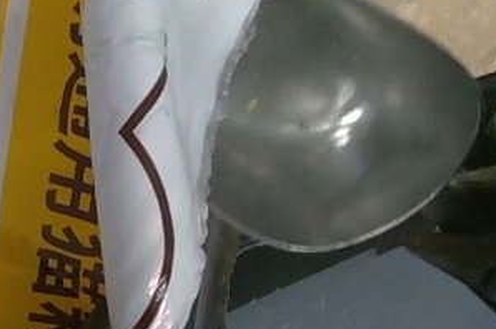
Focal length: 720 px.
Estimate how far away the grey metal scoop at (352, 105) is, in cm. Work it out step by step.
Real size ≈ 8.0 cm
Edges: (291, 249), (391, 16)
Size in the image = √((391 - 291)² + (249 - 16)²) = 254 px
Depth = focal length × real size / size in the image = 720 × 8.0 / 254 = 22.7 cm
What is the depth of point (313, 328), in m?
0.56
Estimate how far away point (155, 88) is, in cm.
10.8
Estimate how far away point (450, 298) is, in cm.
65.7
